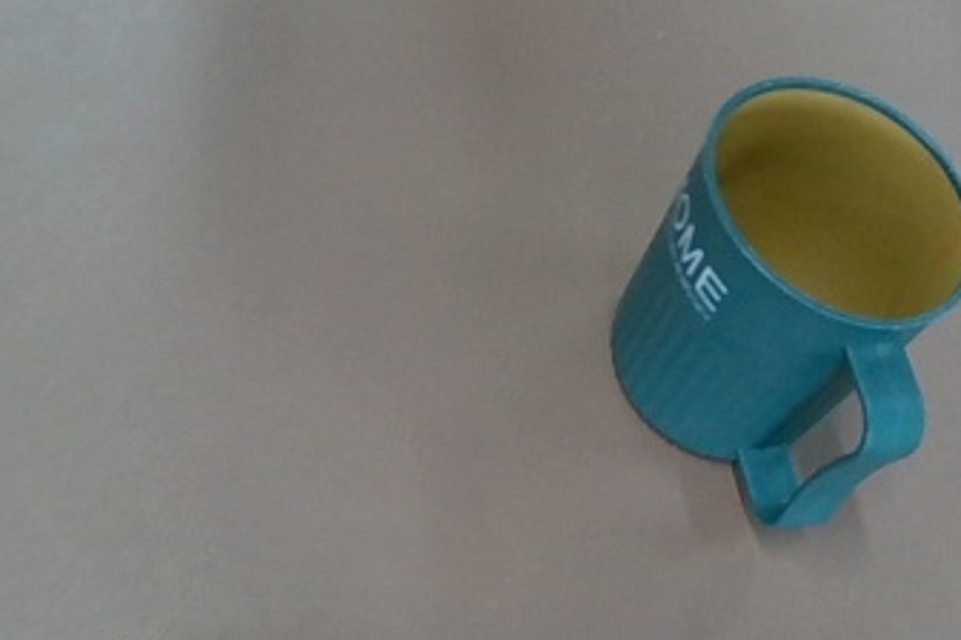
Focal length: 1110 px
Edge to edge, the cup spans 2.9 inches.
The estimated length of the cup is 4.5 inches.
